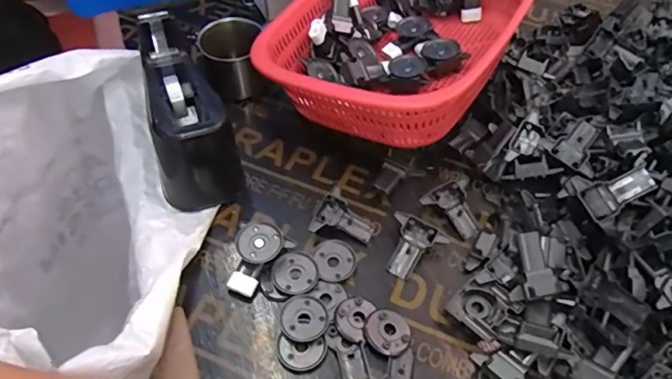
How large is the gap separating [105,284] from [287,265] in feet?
1.680

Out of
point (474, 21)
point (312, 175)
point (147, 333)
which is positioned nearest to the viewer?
point (147, 333)

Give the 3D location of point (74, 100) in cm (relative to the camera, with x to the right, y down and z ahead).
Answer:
(-31.7, -10.8, 60.1)

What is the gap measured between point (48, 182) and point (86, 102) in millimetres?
111

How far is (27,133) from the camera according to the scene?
1.805 feet

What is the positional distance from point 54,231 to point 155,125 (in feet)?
1.089

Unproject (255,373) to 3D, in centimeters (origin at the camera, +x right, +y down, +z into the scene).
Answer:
(-6.7, 15.3, 41.3)

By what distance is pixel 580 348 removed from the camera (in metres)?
0.420

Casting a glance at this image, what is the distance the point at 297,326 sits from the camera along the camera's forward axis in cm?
42.7

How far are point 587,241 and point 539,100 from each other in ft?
0.551

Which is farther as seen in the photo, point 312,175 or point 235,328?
point 312,175

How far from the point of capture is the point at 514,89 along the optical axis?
0.556 m

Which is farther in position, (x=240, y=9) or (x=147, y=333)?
(x=240, y=9)

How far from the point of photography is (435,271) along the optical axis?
1.568ft

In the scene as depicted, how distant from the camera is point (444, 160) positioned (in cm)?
55.2

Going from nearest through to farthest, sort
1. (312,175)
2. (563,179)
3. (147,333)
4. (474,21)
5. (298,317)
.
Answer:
(147,333) < (298,317) < (563,179) < (312,175) < (474,21)

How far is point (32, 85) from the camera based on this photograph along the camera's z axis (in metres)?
0.519

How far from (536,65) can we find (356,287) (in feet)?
1.093

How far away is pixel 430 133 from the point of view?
490 millimetres

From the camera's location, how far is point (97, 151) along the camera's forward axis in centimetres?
72.4

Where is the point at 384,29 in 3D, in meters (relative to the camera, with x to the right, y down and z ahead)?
(0.063, -0.206, 0.639)

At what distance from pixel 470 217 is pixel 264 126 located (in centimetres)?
26.4

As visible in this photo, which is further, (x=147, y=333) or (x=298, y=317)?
(x=298, y=317)
